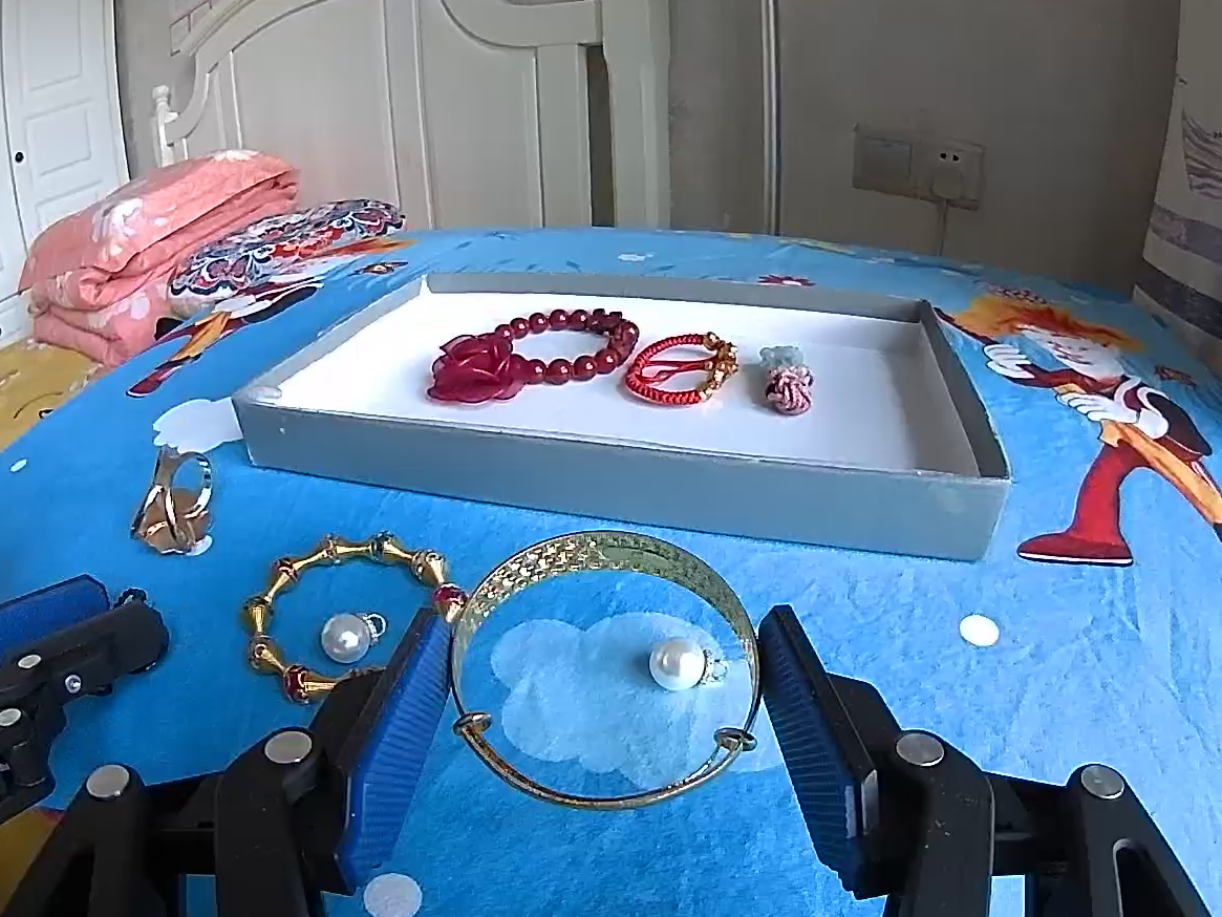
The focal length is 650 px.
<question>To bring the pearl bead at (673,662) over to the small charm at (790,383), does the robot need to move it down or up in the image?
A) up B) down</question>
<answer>A)</answer>
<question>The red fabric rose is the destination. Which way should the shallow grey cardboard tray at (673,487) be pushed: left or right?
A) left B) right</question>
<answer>A)</answer>
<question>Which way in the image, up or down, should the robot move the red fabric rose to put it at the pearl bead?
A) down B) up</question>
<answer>A)</answer>
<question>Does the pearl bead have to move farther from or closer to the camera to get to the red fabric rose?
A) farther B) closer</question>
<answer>A)</answer>
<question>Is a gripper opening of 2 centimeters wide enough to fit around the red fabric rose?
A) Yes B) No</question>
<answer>B)</answer>
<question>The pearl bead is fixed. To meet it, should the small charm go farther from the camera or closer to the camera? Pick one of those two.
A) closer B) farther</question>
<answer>A)</answer>
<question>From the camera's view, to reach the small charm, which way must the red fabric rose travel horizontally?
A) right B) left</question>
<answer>A)</answer>
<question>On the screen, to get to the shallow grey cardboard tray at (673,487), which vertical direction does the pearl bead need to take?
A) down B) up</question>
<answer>B)</answer>
